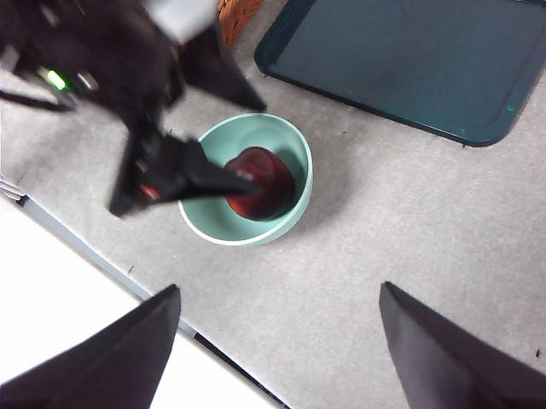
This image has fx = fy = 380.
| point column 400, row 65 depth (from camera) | 0.369 m |
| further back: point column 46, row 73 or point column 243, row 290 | point column 243, row 290 |
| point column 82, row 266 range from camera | 0.407 m |
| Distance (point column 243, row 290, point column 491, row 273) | 0.198 m |
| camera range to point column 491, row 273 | 0.286 m |
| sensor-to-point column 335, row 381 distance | 0.292 m |
